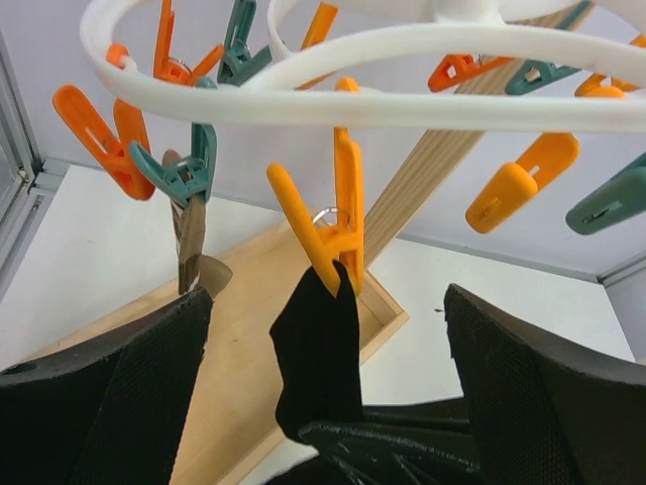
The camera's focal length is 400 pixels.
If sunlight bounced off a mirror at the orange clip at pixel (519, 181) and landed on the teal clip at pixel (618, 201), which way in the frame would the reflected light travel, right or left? right
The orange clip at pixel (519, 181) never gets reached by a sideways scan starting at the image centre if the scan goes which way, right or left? left
